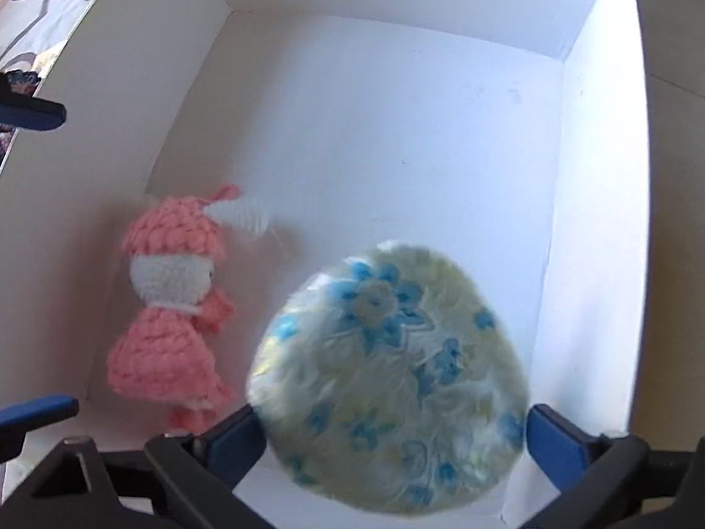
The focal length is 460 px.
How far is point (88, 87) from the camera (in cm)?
17.5
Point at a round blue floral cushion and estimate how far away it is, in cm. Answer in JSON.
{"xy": [389, 397], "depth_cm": 11.6}
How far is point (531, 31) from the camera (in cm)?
27.8
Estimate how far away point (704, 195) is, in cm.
39.0
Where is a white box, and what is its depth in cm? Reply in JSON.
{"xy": [423, 66], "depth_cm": 27.1}
